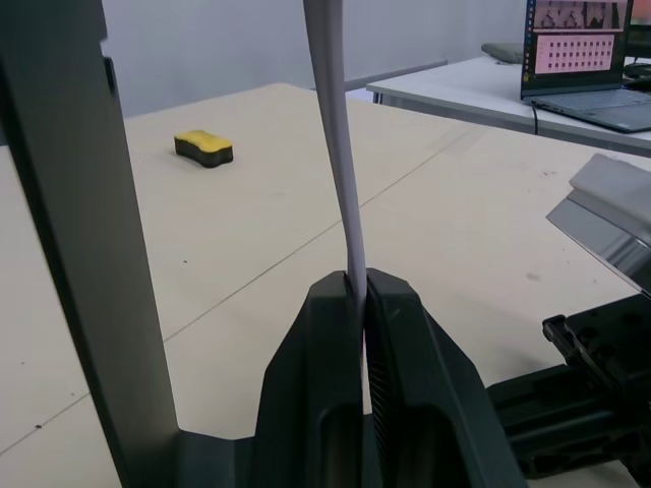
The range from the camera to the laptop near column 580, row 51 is 82 cm.
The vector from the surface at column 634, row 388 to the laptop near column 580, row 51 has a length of 94 cm.
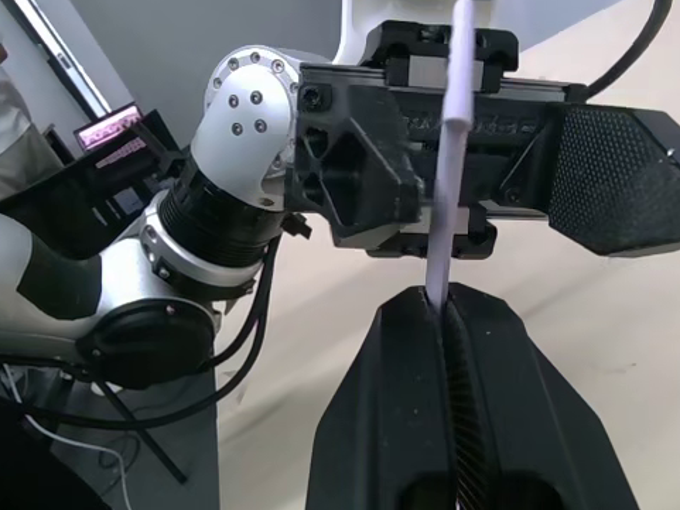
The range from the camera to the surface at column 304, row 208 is 14 cm.
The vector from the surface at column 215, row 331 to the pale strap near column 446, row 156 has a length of 26 cm.
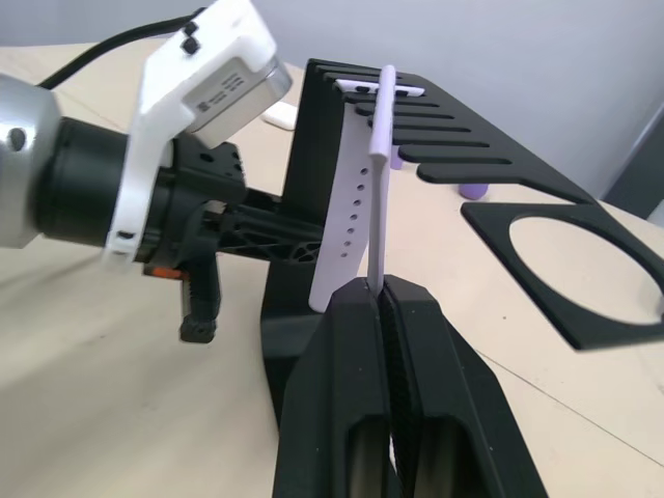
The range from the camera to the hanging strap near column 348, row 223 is 19 cm.
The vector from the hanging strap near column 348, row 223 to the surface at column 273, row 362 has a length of 11 cm.
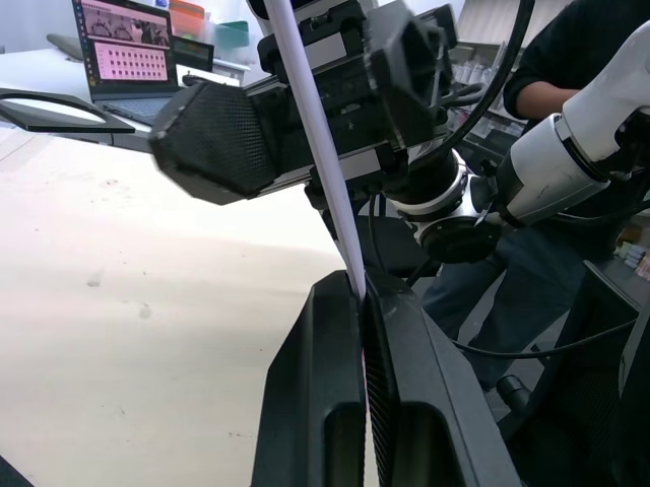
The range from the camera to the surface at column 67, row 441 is 21 cm.
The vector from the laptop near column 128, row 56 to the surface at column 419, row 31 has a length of 101 cm.
